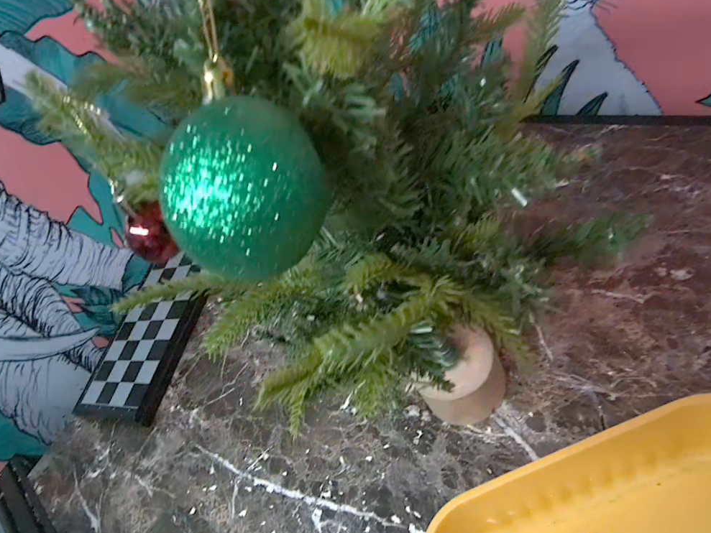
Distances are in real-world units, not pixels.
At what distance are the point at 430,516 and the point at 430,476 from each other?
3.1 centimetres

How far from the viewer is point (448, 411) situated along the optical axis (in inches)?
16.42

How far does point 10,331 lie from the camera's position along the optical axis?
2.228 ft

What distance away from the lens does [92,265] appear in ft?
2.453

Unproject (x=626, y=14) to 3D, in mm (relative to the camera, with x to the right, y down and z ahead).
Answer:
(270, -235, 516)

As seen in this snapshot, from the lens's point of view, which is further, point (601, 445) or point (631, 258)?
point (631, 258)

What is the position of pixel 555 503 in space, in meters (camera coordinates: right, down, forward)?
(0.147, 0.164, 0.355)

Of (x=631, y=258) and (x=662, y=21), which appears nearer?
(x=631, y=258)

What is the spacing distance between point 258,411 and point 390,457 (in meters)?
0.179

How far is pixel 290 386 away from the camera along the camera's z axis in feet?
0.637

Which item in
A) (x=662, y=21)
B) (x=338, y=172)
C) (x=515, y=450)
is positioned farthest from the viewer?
(x=662, y=21)

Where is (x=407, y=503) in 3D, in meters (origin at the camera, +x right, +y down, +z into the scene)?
(0.044, 0.191, 0.410)

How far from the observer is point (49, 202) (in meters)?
0.688

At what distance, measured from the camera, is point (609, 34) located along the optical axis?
1.765 feet

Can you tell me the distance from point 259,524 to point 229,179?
16.23 inches

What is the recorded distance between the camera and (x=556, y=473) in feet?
1.083

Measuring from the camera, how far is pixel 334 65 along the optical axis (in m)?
0.150

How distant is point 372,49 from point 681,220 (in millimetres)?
416

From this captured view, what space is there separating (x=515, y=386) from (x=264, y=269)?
33.8cm

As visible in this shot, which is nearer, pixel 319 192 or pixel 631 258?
pixel 319 192

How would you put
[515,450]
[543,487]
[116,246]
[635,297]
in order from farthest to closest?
1. [116,246]
2. [635,297]
3. [515,450]
4. [543,487]

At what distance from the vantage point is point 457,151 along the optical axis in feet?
0.791

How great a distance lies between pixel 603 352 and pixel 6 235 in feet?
2.447
